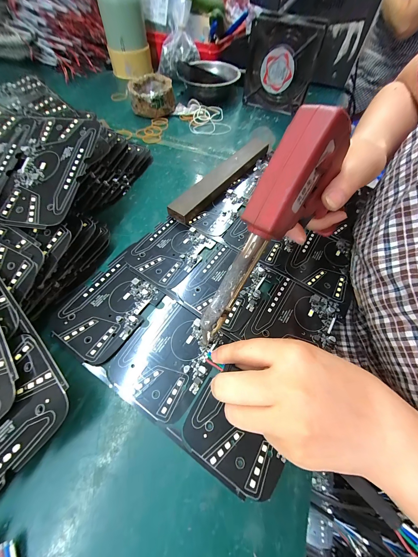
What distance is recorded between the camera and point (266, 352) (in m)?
0.137

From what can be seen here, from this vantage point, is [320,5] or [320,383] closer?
[320,383]

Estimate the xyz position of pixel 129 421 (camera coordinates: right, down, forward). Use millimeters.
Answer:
(-63, 114, 169)

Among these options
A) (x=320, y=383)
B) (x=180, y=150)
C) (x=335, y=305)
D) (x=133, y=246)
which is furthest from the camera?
(x=180, y=150)

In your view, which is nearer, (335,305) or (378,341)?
(378,341)

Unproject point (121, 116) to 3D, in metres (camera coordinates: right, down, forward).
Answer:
(-0.172, -0.317, 0.417)

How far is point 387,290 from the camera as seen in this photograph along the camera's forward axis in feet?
0.547

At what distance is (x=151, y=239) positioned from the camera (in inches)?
10.22

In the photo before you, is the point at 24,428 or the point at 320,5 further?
the point at 320,5

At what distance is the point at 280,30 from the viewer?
38.6 cm

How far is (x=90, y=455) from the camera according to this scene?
158mm

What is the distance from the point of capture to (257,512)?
144 millimetres

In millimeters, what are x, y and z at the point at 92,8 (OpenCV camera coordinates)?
(-235, -546, 429)

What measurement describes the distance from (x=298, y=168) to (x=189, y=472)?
0.219 meters

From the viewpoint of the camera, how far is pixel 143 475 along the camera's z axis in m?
0.154

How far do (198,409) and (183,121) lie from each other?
48.0cm

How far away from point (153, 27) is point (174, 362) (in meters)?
0.722

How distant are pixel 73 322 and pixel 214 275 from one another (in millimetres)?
147

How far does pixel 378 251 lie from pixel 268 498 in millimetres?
203

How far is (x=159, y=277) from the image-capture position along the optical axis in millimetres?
233

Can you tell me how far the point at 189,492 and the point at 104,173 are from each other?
1.135 ft

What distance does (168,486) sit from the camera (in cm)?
15.0

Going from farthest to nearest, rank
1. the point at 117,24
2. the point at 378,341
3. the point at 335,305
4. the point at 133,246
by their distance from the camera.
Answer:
1. the point at 117,24
2. the point at 133,246
3. the point at 335,305
4. the point at 378,341
